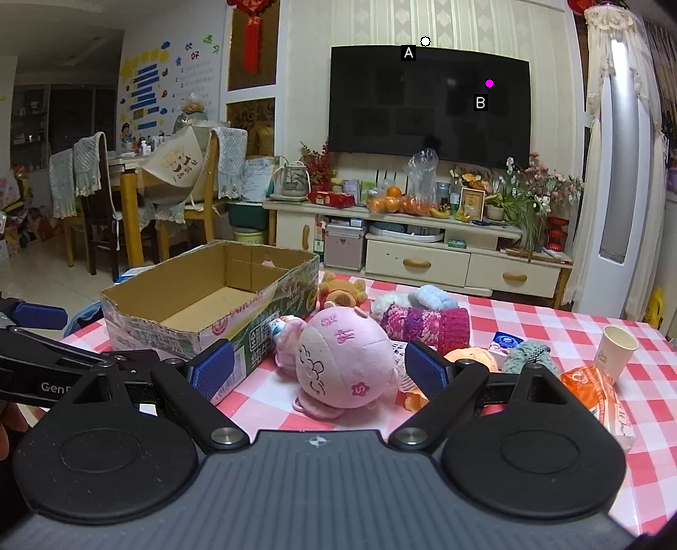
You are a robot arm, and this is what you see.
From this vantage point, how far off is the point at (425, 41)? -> Approximately 4.4 ft.
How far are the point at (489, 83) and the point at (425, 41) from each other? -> Approximately 1.4 ft.
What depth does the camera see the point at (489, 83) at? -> Approximately 4.1 ft.
